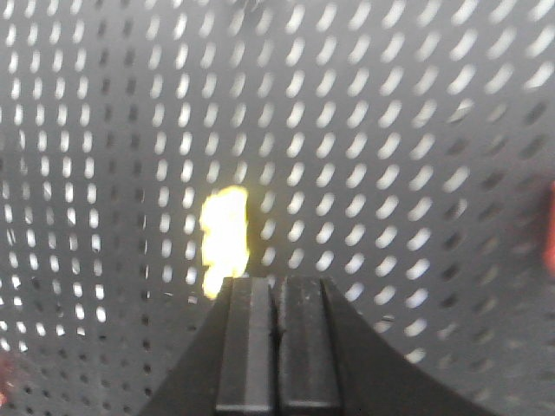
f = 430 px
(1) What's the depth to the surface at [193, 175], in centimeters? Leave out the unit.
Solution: 24.3
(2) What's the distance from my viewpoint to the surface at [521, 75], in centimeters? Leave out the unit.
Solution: 19.1
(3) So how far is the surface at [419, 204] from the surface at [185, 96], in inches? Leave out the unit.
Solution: 5.4
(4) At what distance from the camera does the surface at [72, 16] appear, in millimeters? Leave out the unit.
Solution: 251
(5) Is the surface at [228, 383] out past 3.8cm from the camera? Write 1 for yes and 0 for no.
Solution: 1
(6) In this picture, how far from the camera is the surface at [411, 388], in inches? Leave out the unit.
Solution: 2.5
